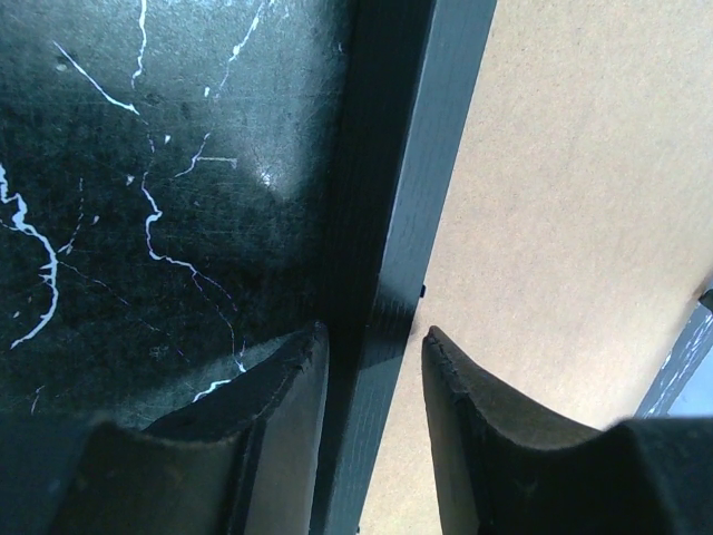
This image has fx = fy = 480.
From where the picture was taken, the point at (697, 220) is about 25.4 centimetres away.
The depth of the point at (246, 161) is 11.5 centimetres.
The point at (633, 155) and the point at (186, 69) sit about 16.6 centimetres from each other.
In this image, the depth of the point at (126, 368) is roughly 12.5 centimetres.
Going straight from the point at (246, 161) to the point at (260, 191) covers 0.9 centimetres.
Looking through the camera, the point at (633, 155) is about 18.3 centimetres away.
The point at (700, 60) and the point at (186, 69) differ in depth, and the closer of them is the point at (186, 69).
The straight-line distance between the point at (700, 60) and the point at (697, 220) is 11.0 centimetres.
